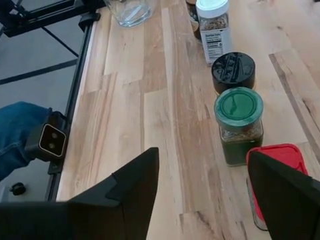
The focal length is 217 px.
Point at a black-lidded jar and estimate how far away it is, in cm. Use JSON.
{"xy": [232, 69], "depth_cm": 21.9}
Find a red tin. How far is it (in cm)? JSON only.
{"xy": [286, 155], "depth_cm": 19.2}
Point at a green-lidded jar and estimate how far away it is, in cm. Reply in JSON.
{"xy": [239, 120], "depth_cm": 19.3}
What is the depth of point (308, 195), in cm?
6.4
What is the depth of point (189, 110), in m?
0.344
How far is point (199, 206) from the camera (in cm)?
26.6
